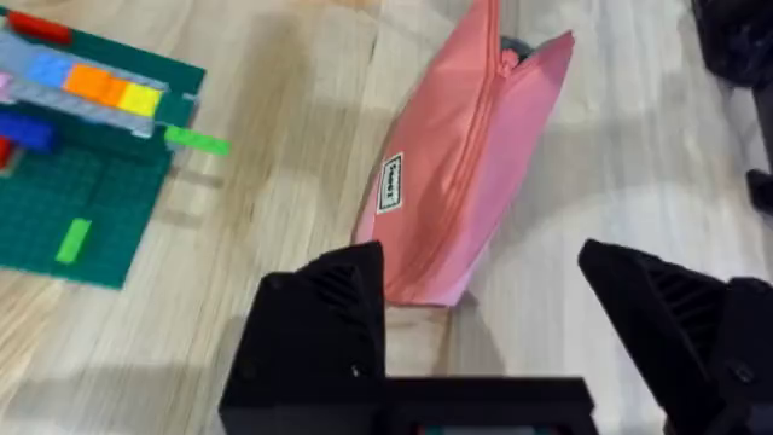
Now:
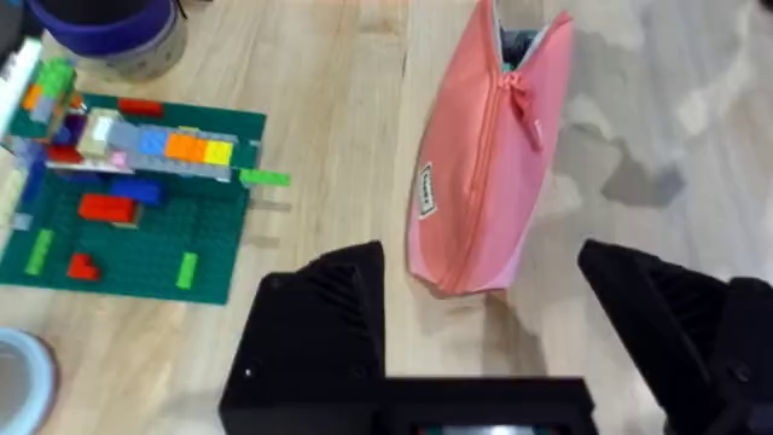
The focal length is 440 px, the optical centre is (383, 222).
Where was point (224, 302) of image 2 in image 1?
[119, 285]
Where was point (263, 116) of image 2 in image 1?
[202, 71]
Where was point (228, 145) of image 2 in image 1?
[155, 93]
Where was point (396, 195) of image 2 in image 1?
[348, 188]
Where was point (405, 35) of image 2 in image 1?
[377, 17]
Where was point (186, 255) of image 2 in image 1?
[75, 221]
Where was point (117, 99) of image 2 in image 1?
[9, 11]
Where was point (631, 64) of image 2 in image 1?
[591, 97]
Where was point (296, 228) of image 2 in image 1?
[225, 209]
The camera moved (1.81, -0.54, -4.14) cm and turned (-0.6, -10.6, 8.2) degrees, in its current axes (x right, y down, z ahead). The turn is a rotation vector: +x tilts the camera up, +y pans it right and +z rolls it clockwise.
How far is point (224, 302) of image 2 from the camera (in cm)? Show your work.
In image 1: (119, 285)
Lens distortion: small
Without the rotation = (119, 285) rotated by (0.6, 10.6, -8.2) degrees = (230, 304)
Parallax in x = 230 - 224 = 6 px, too small to triangulate
Depth ~ 30.6 cm
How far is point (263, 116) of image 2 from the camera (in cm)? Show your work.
In image 1: (202, 71)
Lens distortion: small
Without the rotation = (202, 71) rotated by (0.6, 10.6, -8.2) degrees = (272, 95)
Parallax in y = 95 - 116 = -21 px
Pixels from centre = 95 - 222 = -127 px
Depth = (focal length * move down - pixels from centre * move ahead) / parallax = (440 * (-0.54) - (-127) * (-4.14)) / (-21) = (-237.6 - 525.78) / (-21) = -763.38 / (-21) = 36.4 cm
